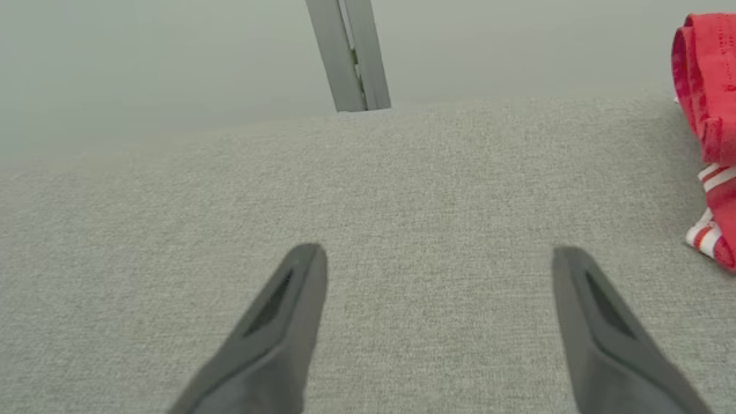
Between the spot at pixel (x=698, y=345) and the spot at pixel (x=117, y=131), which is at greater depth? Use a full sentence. Of the spot at pixel (x=698, y=345) and the spot at pixel (x=117, y=131), the more distant from the viewpoint is the spot at pixel (x=117, y=131).
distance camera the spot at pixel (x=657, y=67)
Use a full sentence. The z-distance from the camera to the spot at pixel (x=657, y=67) is 670 millimeters.
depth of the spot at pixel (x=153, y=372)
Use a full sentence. The camera's distance to the spot at pixel (x=153, y=372) comes out to 247 millimeters.
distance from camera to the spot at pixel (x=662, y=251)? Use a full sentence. The spot at pixel (x=662, y=251) sits 240 millimeters from the camera.
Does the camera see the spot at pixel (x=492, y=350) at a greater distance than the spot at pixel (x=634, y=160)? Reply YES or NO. NO
